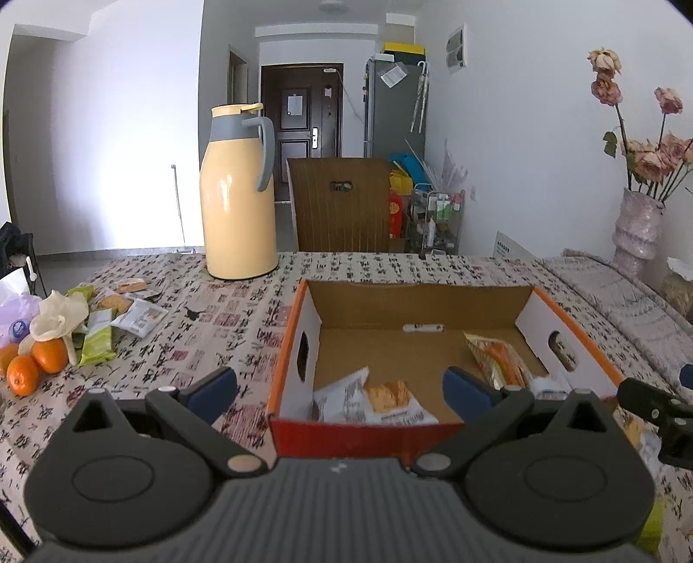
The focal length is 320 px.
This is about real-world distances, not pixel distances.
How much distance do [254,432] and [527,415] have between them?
251mm

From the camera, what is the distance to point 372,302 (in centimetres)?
41.1

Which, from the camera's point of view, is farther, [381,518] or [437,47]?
[437,47]

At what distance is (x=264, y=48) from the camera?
3597 mm

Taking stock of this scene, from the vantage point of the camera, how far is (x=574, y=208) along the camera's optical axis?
2.992 feet

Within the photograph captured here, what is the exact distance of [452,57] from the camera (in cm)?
178.6

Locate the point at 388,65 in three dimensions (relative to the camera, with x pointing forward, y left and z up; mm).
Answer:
(2426, -433, 2051)

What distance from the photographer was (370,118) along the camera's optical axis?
2.697 m

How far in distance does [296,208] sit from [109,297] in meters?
0.773

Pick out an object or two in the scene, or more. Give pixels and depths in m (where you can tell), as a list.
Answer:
- open cardboard box (568, 318): 0.317 m
- crumpled bag (59, 318)
- yellow thermos jug (238, 195): 0.499 m
- white biscuit packet (377, 396): 0.294 m
- orange snack bag (498, 360): 0.324 m

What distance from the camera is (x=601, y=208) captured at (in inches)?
30.15

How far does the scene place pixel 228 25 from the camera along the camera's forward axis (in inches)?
91.87

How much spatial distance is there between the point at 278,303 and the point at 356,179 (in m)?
0.822

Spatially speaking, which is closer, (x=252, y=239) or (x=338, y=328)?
(x=338, y=328)

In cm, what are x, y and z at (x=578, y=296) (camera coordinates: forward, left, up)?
(52.5, -47.9, -1.2)

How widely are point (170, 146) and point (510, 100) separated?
2.499 meters

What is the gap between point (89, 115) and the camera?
199.7 centimetres
